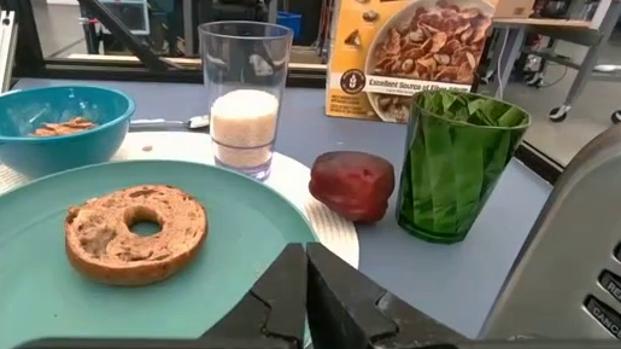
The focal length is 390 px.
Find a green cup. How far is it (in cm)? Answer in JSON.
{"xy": [468, 127], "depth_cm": 27.4}
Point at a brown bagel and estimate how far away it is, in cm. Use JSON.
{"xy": [119, 259], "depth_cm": 25.2}
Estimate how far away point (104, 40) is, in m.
2.554
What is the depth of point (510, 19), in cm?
272.2
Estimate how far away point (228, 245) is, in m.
0.297
